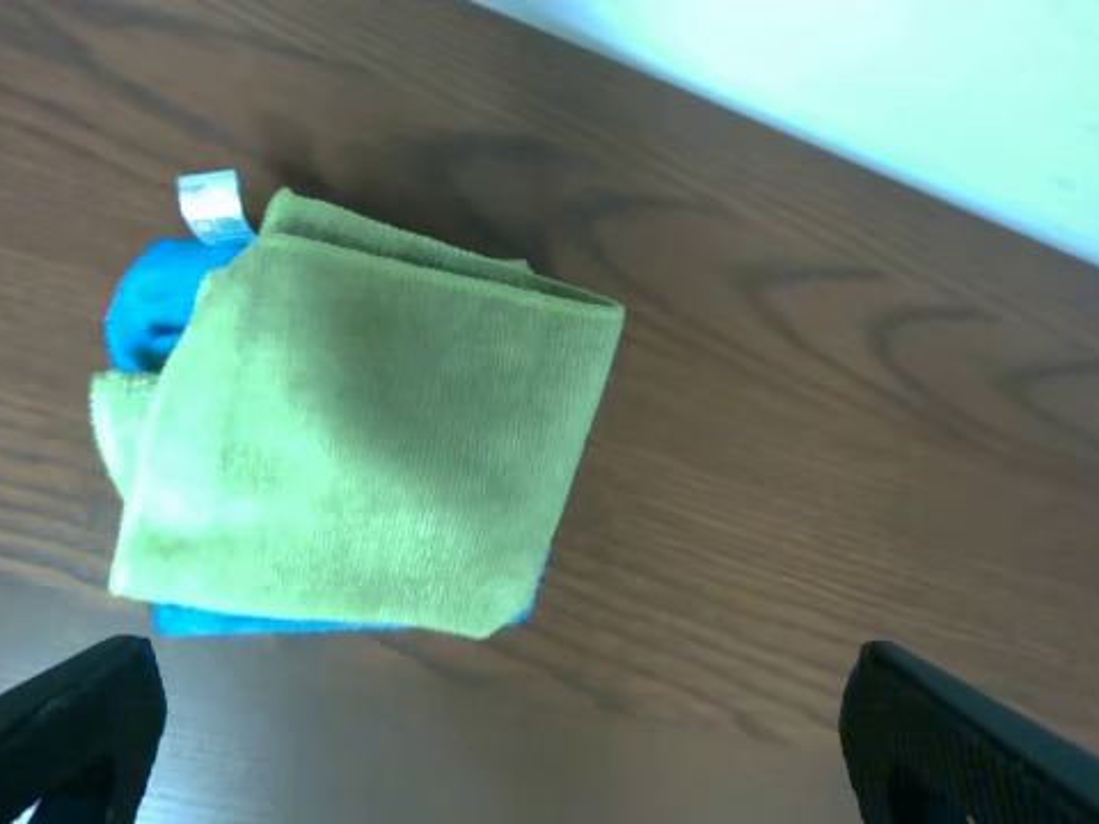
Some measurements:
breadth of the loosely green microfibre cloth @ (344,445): 0.15 m
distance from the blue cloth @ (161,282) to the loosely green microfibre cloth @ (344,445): 0.09 m
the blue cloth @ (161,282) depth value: 0.26 m
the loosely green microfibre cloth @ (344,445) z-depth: 0.24 m
